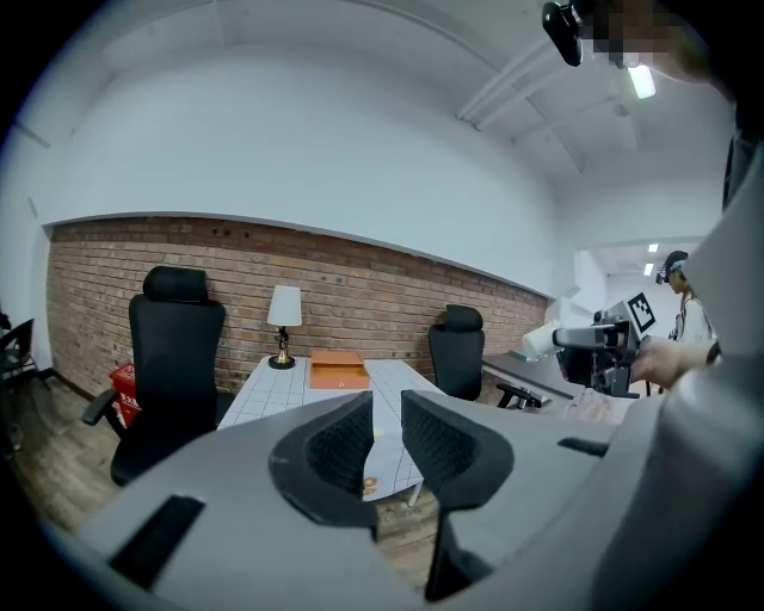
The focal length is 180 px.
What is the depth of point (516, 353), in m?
1.47
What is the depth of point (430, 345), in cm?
108.4
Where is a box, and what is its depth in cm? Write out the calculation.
Position in the image: (332, 370)
Edge pixels: (310, 370), (365, 370)
Size in the image = 365 - 310 = 55 px
True size ≈ 25.4 cm
Distance from the camera = focal length × true size / size in the image = 180 × 25.4 / 55 = 83.1 cm
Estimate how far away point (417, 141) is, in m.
0.95
